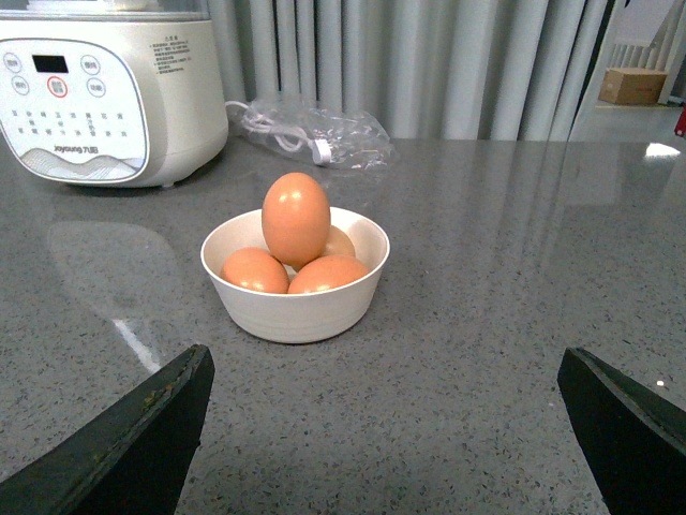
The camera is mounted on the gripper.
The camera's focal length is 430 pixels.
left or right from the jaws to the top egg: Left
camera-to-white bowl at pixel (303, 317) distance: 23.4cm
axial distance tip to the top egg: 15.7cm
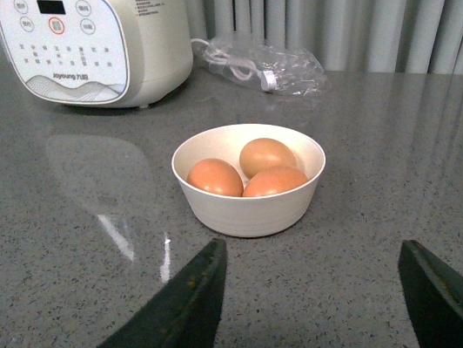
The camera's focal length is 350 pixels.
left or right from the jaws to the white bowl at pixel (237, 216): Left
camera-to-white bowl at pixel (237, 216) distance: 23.3cm
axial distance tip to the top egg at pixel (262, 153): 17.9cm
